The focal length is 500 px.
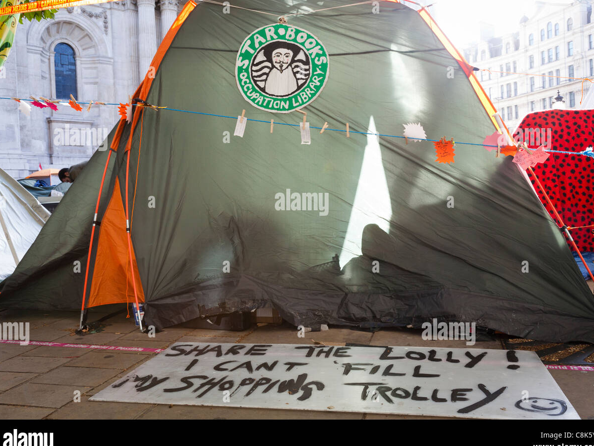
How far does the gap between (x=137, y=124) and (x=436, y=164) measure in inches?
118

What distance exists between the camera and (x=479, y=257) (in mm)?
4389

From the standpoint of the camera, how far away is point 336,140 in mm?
4771

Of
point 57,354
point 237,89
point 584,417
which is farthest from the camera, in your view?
point 237,89

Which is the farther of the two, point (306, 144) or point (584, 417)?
point (306, 144)

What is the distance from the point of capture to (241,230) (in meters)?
4.81

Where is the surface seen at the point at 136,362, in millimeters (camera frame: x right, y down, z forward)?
(-1251, 1085, 3871)

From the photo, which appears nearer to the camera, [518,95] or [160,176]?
[160,176]

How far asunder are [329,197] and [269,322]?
4.40 feet

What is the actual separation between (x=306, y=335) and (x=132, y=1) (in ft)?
76.3

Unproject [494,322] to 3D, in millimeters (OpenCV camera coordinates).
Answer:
(1671, 842, 4179)

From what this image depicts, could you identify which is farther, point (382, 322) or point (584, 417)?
point (382, 322)

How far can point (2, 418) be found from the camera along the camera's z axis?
2.92 metres

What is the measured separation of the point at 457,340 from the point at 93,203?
3.79m

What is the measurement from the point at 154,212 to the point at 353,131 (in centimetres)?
210

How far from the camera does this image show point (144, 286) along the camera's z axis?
15.8 feet

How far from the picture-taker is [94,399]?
10.4ft

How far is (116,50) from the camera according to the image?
23016 millimetres

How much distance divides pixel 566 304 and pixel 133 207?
13.4 ft

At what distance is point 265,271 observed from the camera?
185 inches

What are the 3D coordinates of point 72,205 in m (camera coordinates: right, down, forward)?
(-2.35, -0.19, 5.23)

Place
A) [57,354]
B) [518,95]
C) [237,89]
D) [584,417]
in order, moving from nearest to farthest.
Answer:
[584,417]
[57,354]
[237,89]
[518,95]

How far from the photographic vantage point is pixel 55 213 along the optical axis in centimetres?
526
